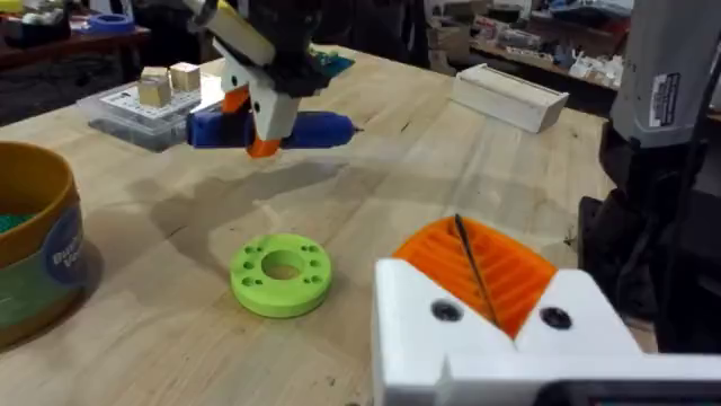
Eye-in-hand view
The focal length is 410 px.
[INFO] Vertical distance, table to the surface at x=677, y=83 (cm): 19.8
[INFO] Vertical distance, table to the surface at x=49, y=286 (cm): 4.0
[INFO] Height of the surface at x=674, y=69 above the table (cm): 20.8
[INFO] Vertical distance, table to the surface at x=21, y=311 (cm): 3.3
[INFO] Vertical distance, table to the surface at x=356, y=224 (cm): 0.0
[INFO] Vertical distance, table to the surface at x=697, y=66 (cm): 21.3
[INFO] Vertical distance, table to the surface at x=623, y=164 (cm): 11.8
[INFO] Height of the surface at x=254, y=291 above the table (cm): 1.9
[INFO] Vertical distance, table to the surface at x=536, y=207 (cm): 0.0
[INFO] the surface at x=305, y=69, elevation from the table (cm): 15.6
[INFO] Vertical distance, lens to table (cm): 27.9
